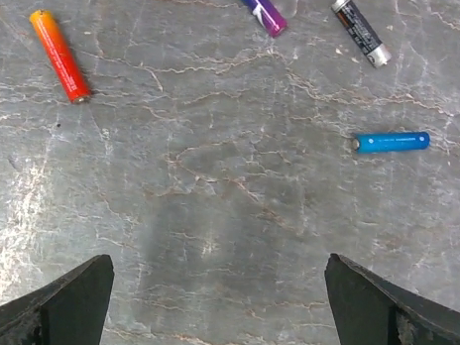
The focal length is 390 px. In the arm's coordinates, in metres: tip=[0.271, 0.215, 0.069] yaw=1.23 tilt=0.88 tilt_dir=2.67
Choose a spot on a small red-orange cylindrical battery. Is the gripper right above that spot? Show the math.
Small red-orange cylindrical battery: pixel (45, 26)
Where the gripper would land: (201, 250)
Error right in the picture ≈ -0.073 m
Error up in the picture ≈ 0.108 m
Picture right, in the arm's axes = (cos(yaw), sin(yaw)) = (cos(1.23), sin(1.23)) = (0.334, 0.942)
Picture up, in the arm's axes = (-sin(yaw), cos(yaw)) = (-0.942, 0.334)
Move = error right × picture right + error up × picture up = -0.073 × (0.334, 0.942) + 0.108 × (-0.942, 0.334) = (-0.126, -0.033) m
New position = tip + move = (0.271, 0.215) + (-0.126, -0.033) = (0.145, 0.182) m
Length of the move = √((-0.126)² + (-0.033)²) = 0.130 m
Lined up (within 0.02 m)? 0.130 ≥ 0.02, so no
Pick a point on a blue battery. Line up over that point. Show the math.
Blue battery: pixel (382, 142)
Where the gripper would land: (201, 250)
Error right in the picture ≈ 0.099 m
Error up in the picture ≈ 0.057 m
Picture right, in the arm's axes = (cos(yaw), sin(yaw)) = (cos(1.23), sin(1.23)) = (0.334, 0.942)
Picture up, in the arm's axes = (-sin(yaw), cos(yaw)) = (-0.942, 0.334)
Move = error right × picture right + error up × picture up = 0.099 × (0.334, 0.942) + 0.057 × (-0.942, 0.334) = (-0.021, 0.112) m
New position = tip + move = (0.271, 0.215) + (-0.021, 0.112) = (0.250, 0.327) m
Length of the move = √((-0.021)² + 0.112²) = 0.114 m
Already lined up (within 0.02 m)? 0.114 ≥ 0.02, so no
